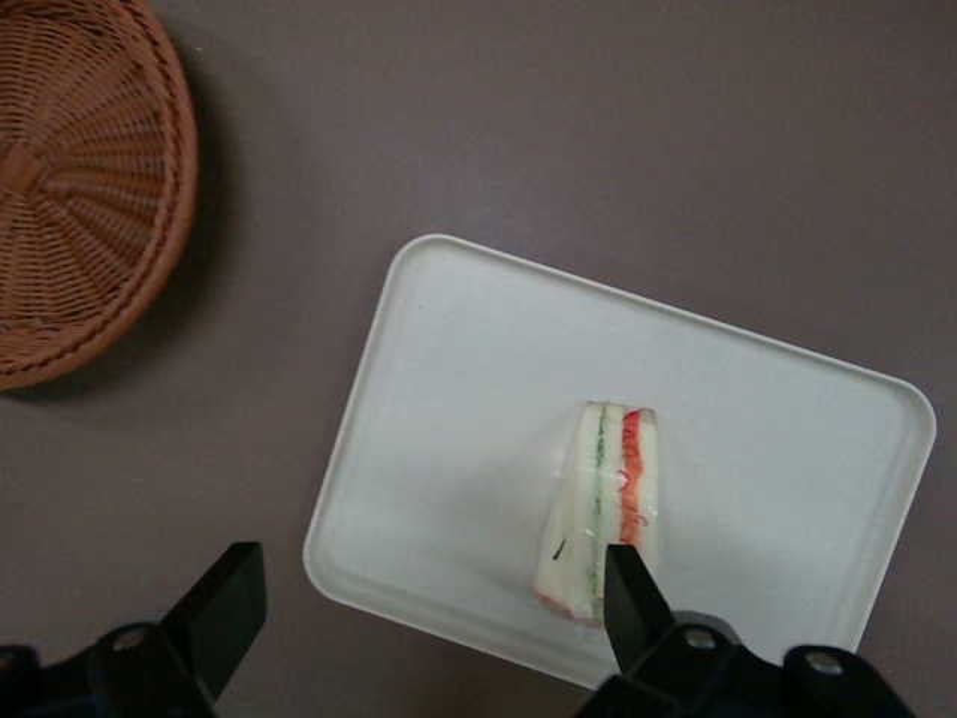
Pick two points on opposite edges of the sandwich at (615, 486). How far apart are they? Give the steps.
Actual size ≈ 14.5 cm
Opposite edges: (578, 621), (637, 408)
Size in the image = √((637 − 578)² + (621 − 408)²) = 221 px
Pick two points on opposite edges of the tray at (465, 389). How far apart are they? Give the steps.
Actual size ≈ 38.1 cm
Opposite edges: (348, 407), (883, 578)
Size in the image = √((883 − 348)² + (578 − 407)²) = 562 px
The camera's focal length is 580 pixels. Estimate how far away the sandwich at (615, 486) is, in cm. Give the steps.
Distance from the camera = focal length × actual size / size in the image = 580 × 14.5 / 221 = 38.1 cm
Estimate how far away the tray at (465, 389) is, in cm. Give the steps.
Distance from the camera = focal length × actual size / size in the image = 580 × 38.1 / 562 = 39.3 cm
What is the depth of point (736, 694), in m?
0.097
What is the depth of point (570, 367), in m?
0.398
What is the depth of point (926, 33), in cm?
37.7
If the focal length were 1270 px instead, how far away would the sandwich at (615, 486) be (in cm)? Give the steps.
Distance from the camera = focal length × actual size / size in the image = 1270 × 14.5 / 221 = 83.3 cm
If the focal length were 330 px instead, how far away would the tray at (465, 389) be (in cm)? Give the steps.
Distance from the camera = focal length × actual size / size in the image = 330 × 38.1 / 562 = 22.4 cm
